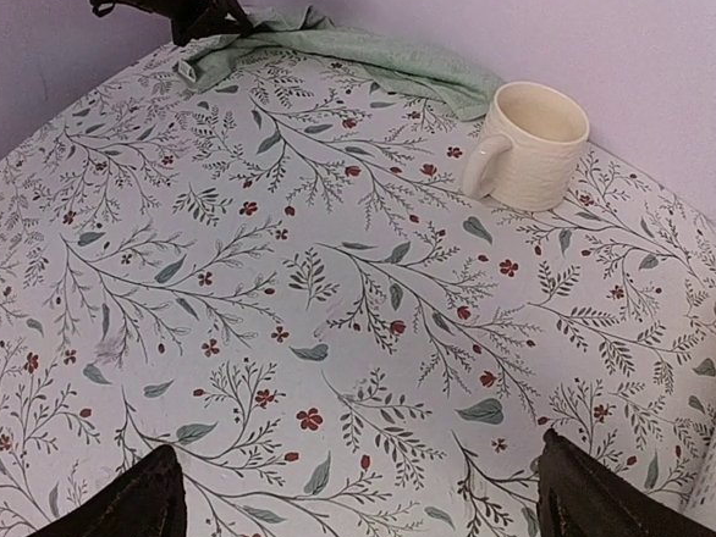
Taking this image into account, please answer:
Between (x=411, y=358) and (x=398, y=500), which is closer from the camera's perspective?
(x=398, y=500)

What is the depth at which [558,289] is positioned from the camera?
1.059ft

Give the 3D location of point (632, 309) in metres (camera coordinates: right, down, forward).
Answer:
(0.242, 0.038, 0.312)

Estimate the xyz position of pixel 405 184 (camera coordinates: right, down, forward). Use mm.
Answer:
(44, -78, 383)

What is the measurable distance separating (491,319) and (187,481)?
0.254m

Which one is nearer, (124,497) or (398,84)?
(124,497)

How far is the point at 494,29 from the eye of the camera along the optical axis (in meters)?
0.411

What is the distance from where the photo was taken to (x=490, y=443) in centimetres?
26.0

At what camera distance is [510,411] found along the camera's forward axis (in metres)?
0.271

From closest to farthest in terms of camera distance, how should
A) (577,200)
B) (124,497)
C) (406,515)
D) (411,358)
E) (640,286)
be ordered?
(124,497)
(406,515)
(411,358)
(640,286)
(577,200)

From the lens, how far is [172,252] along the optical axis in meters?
0.344

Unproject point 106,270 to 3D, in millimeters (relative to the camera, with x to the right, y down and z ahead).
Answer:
(-229, 3, 334)

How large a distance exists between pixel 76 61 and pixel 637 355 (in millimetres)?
827

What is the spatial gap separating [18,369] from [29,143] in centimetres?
35.2

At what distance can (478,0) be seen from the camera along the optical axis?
0.395 meters

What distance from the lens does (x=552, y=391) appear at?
278 mm

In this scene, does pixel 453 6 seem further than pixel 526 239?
Yes

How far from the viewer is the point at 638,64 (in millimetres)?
323

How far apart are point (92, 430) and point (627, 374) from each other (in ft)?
1.387

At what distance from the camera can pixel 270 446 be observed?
26.1 cm

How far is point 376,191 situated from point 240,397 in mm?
216

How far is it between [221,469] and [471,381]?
18.5cm

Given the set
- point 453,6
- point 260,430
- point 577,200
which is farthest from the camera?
point 453,6
